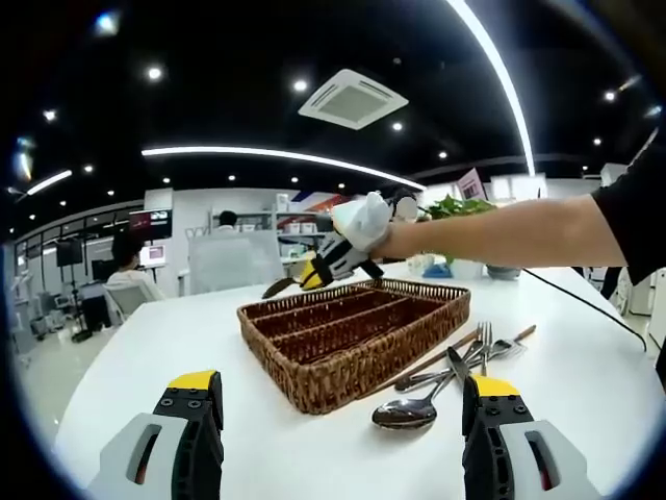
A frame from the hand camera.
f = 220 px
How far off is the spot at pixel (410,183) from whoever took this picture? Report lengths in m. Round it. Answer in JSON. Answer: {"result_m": 4.96}
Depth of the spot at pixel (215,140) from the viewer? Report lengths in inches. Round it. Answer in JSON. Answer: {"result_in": 97}
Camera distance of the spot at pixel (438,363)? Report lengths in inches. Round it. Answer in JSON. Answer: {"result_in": 9}
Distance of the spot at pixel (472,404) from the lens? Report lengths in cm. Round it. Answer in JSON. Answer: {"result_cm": 7}
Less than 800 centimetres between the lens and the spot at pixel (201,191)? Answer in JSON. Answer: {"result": true}
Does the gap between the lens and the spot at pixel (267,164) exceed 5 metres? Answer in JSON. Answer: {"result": false}
